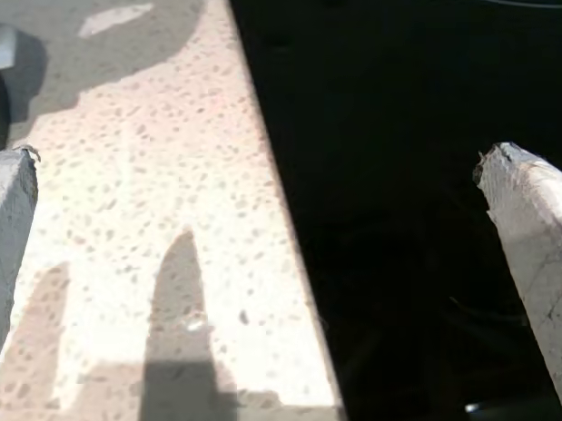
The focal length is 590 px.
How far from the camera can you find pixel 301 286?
18.9cm

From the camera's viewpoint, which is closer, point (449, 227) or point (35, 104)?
point (449, 227)

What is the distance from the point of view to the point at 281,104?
22.2 centimetres

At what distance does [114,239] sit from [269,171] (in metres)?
0.06

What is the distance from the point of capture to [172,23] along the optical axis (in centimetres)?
25.3

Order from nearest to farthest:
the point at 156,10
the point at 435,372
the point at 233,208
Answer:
the point at 435,372
the point at 233,208
the point at 156,10

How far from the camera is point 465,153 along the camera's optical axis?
0.21m

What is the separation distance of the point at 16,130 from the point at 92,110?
33mm

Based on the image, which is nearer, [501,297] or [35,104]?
[501,297]

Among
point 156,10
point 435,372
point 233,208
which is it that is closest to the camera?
point 435,372

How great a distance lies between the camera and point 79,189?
0.700 feet

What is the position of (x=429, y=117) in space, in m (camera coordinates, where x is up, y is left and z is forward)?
(0.033, -0.052, 0.215)

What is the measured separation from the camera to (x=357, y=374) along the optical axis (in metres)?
0.17

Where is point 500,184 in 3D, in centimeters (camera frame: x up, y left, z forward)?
(0.5, -4.3, 12.2)

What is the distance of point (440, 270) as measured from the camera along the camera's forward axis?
18.7 cm

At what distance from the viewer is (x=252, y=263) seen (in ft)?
0.64

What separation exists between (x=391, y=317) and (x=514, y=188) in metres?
0.07

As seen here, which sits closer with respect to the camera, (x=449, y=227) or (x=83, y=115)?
(x=449, y=227)

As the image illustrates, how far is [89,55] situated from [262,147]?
9.4cm

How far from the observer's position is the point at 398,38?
23.5 cm

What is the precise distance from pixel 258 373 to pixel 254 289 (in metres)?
0.03

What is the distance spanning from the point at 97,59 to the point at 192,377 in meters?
0.14

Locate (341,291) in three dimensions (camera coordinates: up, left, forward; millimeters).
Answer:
(-25, -18, 185)
